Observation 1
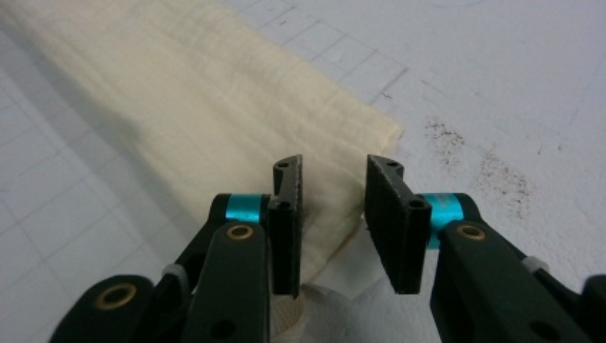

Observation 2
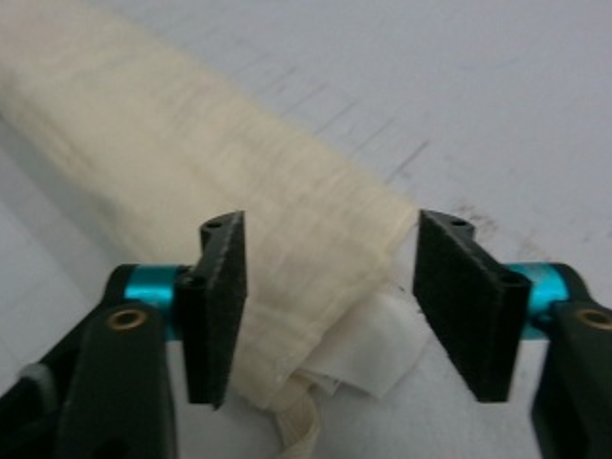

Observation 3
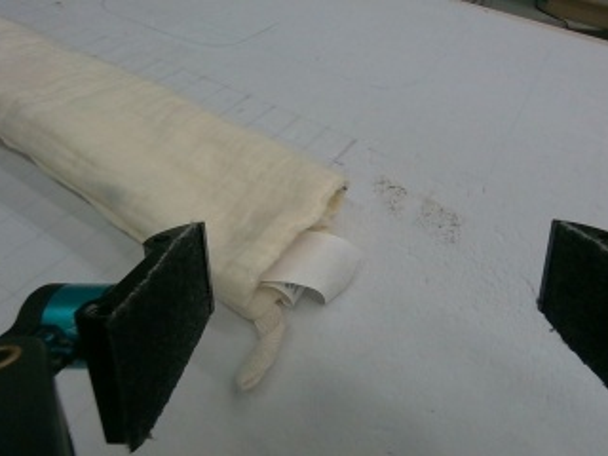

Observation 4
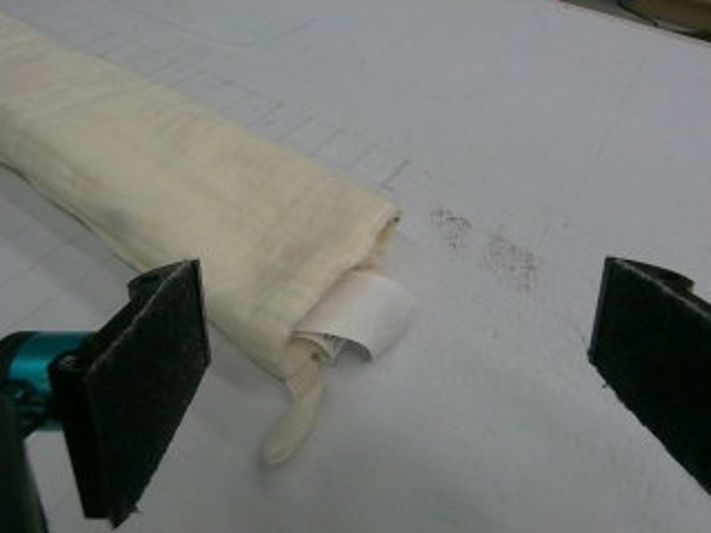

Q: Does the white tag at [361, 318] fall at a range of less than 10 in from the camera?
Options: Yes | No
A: Yes
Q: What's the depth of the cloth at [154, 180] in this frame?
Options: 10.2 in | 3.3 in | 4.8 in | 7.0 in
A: 7.0 in
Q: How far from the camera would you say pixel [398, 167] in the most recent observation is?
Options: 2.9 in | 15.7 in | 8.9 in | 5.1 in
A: 8.9 in
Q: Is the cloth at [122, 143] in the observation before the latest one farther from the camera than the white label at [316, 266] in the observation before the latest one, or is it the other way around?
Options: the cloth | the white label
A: the cloth
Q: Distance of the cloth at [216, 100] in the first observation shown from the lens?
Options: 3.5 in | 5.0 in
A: 5.0 in
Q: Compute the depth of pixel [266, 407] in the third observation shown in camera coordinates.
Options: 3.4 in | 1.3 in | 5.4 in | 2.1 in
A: 5.4 in
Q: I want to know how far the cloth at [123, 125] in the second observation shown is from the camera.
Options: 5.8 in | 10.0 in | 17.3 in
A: 5.8 in
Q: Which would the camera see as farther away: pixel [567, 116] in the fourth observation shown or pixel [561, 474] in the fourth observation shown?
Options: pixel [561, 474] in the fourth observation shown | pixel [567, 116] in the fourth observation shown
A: pixel [567, 116] in the fourth observation shown
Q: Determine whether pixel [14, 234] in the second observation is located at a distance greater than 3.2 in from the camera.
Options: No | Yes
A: Yes
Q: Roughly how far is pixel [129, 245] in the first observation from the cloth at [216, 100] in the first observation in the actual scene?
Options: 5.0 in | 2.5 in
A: 2.5 in
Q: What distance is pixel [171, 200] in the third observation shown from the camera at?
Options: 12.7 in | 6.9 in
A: 6.9 in
